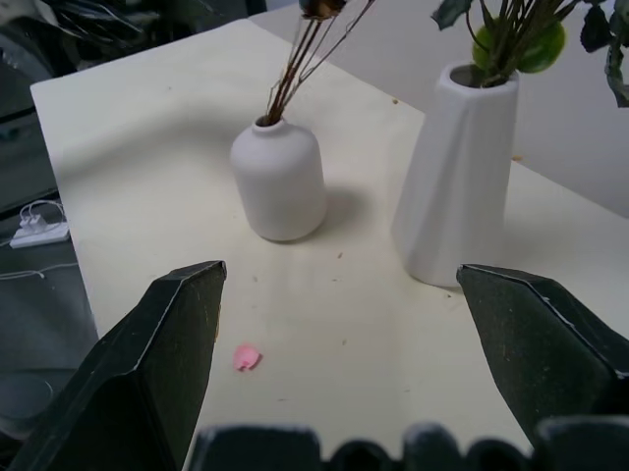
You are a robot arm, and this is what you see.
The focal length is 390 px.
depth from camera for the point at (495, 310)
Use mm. 86mm
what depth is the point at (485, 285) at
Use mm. 91mm
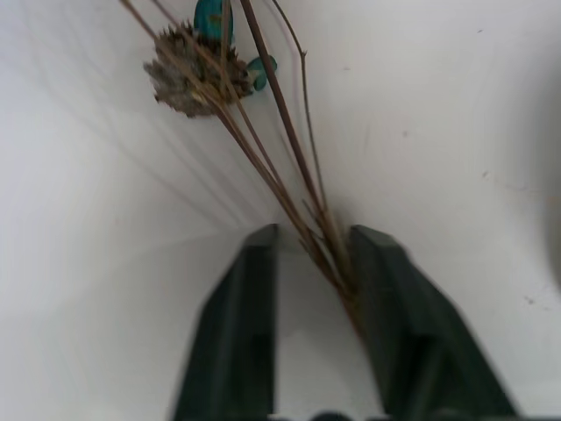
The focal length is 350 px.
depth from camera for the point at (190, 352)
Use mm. 65mm
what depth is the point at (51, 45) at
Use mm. 112mm
